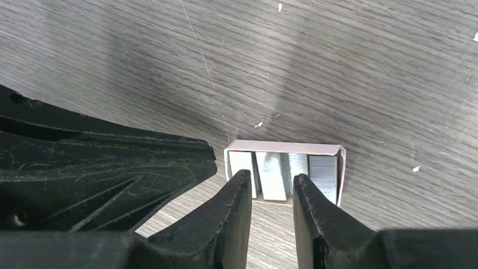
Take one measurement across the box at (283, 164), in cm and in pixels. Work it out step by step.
True size ≈ 3.2 cm
Endpoints: (282, 203), (285, 142)
Size in the image = sqrt((285 - 282)^2 + (203 - 142)^2) = 61 px
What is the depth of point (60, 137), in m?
0.123
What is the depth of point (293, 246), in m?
0.189
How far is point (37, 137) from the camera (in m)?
0.118
